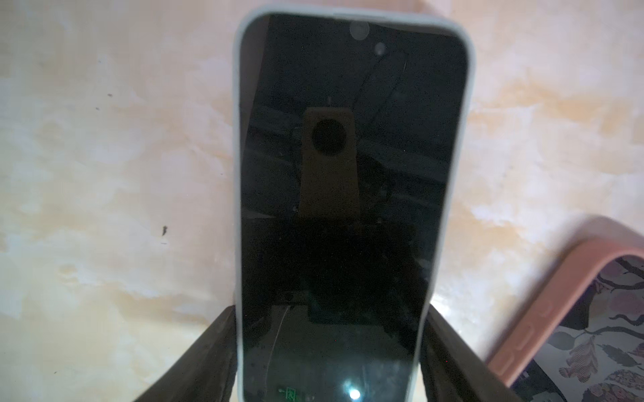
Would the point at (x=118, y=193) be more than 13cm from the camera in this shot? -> no
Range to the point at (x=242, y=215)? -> about 7.8cm
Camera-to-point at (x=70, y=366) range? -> about 10.3cm
